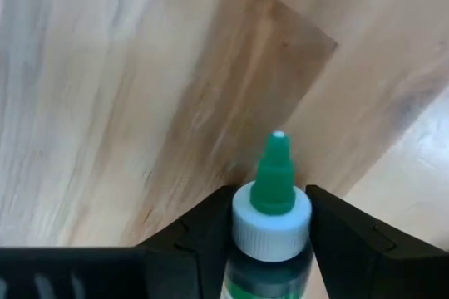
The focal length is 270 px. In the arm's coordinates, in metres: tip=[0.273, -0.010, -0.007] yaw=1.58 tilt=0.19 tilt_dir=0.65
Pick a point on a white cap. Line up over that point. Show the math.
White cap: pixel (271, 236)
Going straight down, the gripper lands at: (271, 198)
Gap right in the image ≈ -0.005 m
Gap up in the image ≈ 0.006 m (measured parallel to the ground, though from here the point appears below the landing spot)
Image right, in the arm's axes = (cos(yaw), sin(yaw)) = (cos(1.58), sin(1.58)) = (-0.009, 1.000)
Image up, in the arm's axes = (-sin(yaw), cos(yaw)) = (-1.000, -0.009)
Move = gap right × image right + gap up × image up = -0.005 × (-0.009, 1.000) + 0.006 × (-1.000, -0.009) = (-0.006, -0.005) m
New position = tip + move = (0.273, -0.010) + (-0.006, -0.005) = (0.267, -0.015) m
Length of the move = √((-0.006)² + (-0.005)²) = 0.008 m
Already lined up (within 0.02 m)? 0.008 < 0.02, so yes
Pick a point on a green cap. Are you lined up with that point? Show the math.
Green cap: pixel (273, 189)
Going straight down, the gripper lands at: (271, 198)
Gap right in the image ≈ -0.004 m
Gap up in the image ≈ 0.019 m
Image right, in the arm's axes = (cos(yaw), sin(yaw)) = (cos(1.58), sin(1.58)) = (-0.009, 1.000)
Image up, in the arm's axes = (-sin(yaw), cos(yaw)) = (-1.000, -0.009)
Move = gap right × image right + gap up × image up = -0.004 × (-0.009, 1.000) + 0.019 × (-1.000, -0.009) = (-0.019, -0.004) m
New position = tip + move = (0.273, -0.010) + (-0.019, -0.004) = (0.254, -0.014) m
Length of the move = √((-0.019)² + (-0.004)²) = 0.019 m
Lined up (within 0.02 m)? 0.019 < 0.02, so yes
